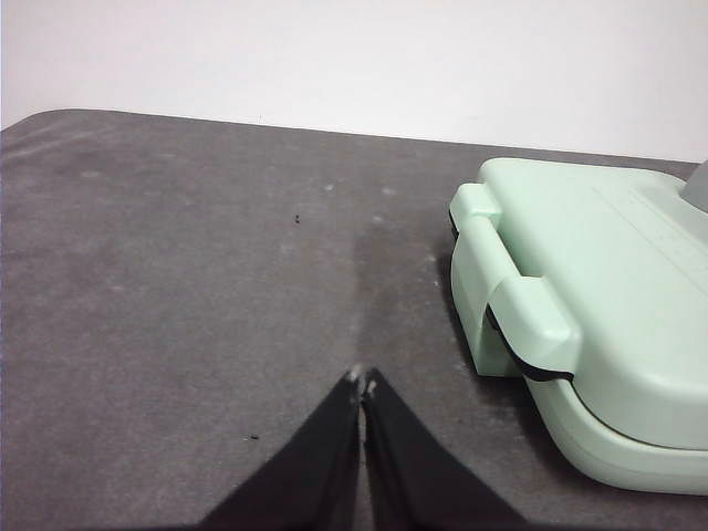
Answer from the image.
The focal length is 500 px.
Depth of the surface at [146, 277] from the viewer? Answer in a sentence. -> It's about 36.0 cm away.
Is the surface at [599, 102] more in the foreground than the surface at [497, 373]? True or false? -> False
Range to the surface at [467, 256]? Tell me briefly. -> 31.5 cm or so.
Let me know the depth of the surface at [101, 199]. Tell me briefly. -> About 45.5 cm.
From the camera's point of view, is the surface at [665, 328] or the surface at [347, 43] farther away? Tell me briefly. -> the surface at [347, 43]
Distance between the surface at [101, 199] and the surface at [497, 373] please
Tell me briefly. -> Close to 37.3 cm.
